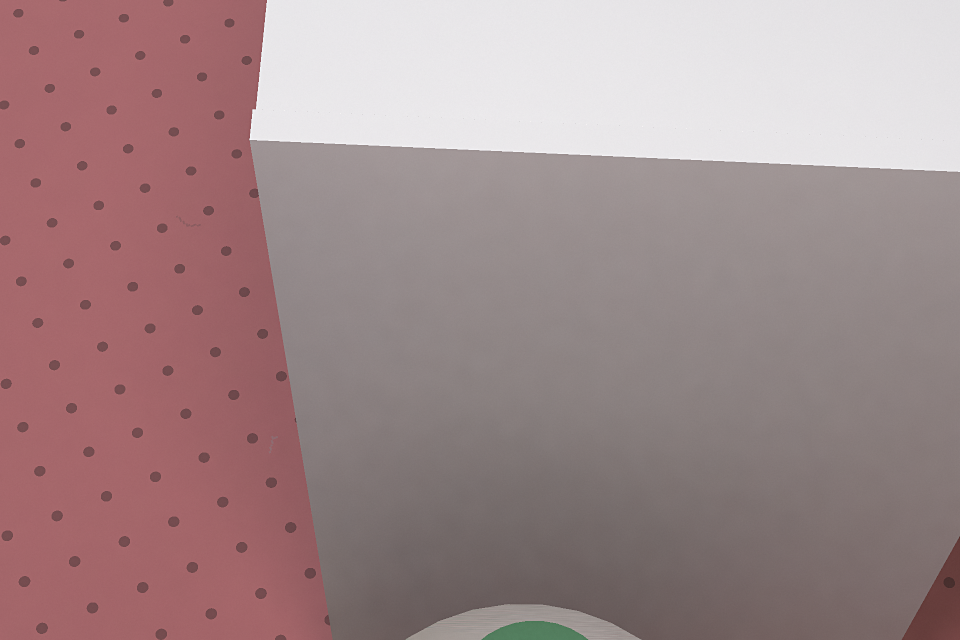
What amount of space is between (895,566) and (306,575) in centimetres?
23.2

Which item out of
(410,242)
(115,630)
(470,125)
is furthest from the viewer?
(115,630)

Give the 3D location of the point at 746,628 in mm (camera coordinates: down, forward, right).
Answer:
(84, 641, 73)

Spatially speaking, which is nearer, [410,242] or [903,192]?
[903,192]

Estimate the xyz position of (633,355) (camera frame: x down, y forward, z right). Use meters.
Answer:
(0.007, 0.482, 0.031)

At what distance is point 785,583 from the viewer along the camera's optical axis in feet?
1.988

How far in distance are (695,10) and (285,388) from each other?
387mm

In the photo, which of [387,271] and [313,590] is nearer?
[387,271]

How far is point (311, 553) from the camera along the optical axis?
760 millimetres

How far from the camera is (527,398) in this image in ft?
1.656

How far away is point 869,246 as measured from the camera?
1.421ft

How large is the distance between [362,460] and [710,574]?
0.110 metres

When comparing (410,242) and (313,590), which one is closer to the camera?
(410,242)

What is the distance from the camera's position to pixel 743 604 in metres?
0.623

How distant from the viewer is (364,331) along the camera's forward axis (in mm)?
478

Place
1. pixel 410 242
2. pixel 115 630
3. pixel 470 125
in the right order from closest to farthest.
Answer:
pixel 470 125, pixel 410 242, pixel 115 630

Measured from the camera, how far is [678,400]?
0.502m

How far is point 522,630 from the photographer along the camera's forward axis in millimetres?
426

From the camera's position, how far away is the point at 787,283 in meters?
0.449

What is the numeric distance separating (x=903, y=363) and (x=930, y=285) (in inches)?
1.43

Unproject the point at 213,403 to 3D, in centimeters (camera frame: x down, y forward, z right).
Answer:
(2.8, 78.2, -8.8)

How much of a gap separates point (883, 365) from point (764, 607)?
0.159 meters

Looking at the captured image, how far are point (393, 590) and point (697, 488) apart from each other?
0.112 m
